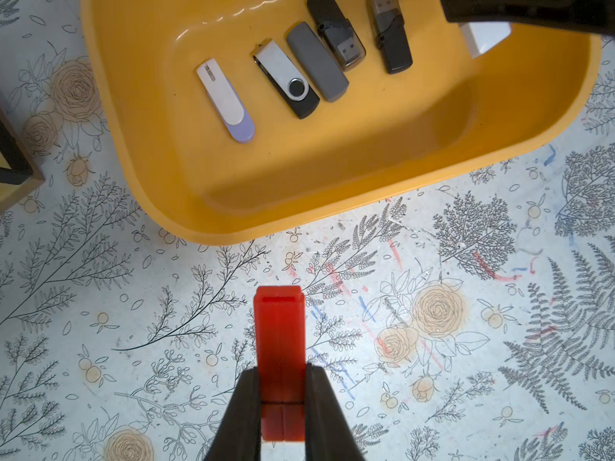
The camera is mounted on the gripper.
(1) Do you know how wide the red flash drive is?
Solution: 0.6 in.
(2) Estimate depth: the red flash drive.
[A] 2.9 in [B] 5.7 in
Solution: A
